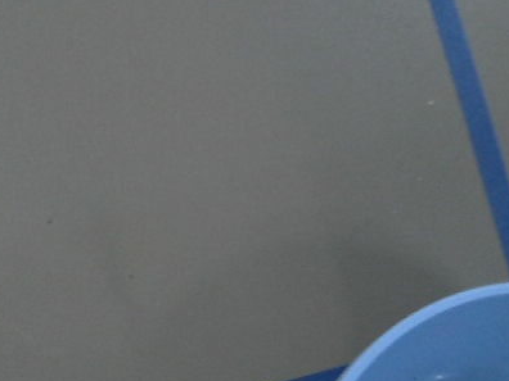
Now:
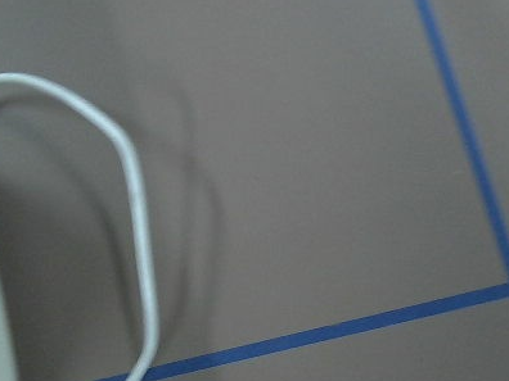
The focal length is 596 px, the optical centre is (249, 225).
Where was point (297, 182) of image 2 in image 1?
[74, 153]
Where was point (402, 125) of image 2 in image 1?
[268, 51]
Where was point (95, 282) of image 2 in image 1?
out of view
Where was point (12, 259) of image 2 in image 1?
out of view
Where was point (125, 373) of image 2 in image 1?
out of view
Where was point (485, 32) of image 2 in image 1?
out of view
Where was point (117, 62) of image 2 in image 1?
out of view
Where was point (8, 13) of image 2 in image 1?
out of view
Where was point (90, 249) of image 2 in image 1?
out of view
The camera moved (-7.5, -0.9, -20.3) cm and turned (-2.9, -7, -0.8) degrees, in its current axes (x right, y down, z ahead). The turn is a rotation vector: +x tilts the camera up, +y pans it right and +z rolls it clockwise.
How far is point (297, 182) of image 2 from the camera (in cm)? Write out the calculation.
Same point in image 1: (74, 153)
Lens distortion: small
Corrected for the turn = (74, 153) rotated by (2.9, 7, 0.8) degrees = (151, 123)
Parallax in x = 151 - 297 = -146 px
Pixels from centre = 151 - 249 = -98 px
Depth = (focal length · move right - pixels from centre · move ahead) / parallax = (596 · (-7.5) - (-98) · (-20.3)) / (-146) = (-4470 - 1989.4) / (-146) = -6459.4 / (-146) = 44.2 cm
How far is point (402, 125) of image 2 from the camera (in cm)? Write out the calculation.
Same point in image 1: (268, 51)
Lens distortion: small
Corrected for the turn = (268, 51) rotated by (2.9, 7, 0.8) degrees = (345, 16)
Parallax in y = 16 - 125 = -109 px
Pixels from centre = 16 - 225 = -209 px
Depth = (focal length · move down - pixels from centre · move ahead) / parallax = (596 · (-0.9) - (-209) · (-20.3)) / (-109) = (-536.4 - 4242.7) / (-109) = -4779.1 / (-109) = 43.8 cm
